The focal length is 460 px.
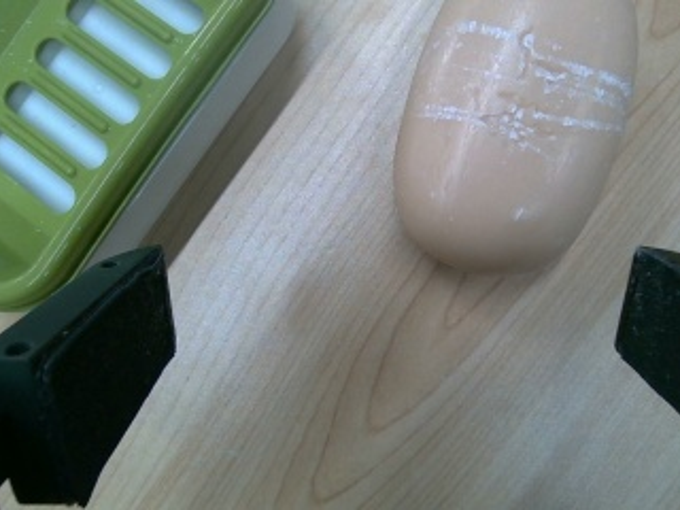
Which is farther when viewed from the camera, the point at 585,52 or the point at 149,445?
the point at 149,445

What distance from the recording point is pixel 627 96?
12.0 centimetres

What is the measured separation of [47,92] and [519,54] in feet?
0.476

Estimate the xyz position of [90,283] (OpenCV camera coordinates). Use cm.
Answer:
(-4.0, 0.5, 7.4)

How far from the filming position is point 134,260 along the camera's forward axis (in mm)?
82

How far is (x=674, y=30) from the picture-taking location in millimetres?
140

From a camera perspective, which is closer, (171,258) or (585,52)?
(585,52)

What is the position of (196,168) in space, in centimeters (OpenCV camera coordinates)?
(-4.7, -2.8, 15.3)

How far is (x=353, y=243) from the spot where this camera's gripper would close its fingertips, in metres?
0.037

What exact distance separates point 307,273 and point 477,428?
2.81 inches

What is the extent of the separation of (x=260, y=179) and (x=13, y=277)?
0.239 ft

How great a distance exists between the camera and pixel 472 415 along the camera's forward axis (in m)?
0.141

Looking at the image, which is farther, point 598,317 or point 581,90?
point 598,317

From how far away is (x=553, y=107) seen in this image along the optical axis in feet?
0.380

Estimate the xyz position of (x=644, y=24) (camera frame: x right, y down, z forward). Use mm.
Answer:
(95, -72, 141)

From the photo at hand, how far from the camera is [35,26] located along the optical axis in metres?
0.151

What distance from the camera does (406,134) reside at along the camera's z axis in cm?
12.5

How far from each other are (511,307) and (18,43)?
0.180m

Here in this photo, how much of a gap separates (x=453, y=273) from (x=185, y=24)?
11.7cm

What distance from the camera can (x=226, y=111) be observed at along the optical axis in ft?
0.453

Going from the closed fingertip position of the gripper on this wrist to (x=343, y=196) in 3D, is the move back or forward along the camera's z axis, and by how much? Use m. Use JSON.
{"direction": "forward", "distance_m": 0.036}

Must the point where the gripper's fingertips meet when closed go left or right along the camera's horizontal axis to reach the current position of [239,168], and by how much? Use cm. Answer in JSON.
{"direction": "left", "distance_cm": 4.5}

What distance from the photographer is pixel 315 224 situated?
148mm

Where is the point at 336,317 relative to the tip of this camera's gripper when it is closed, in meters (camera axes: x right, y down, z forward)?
(-0.012, 0.018, 0.035)

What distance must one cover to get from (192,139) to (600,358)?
137 millimetres
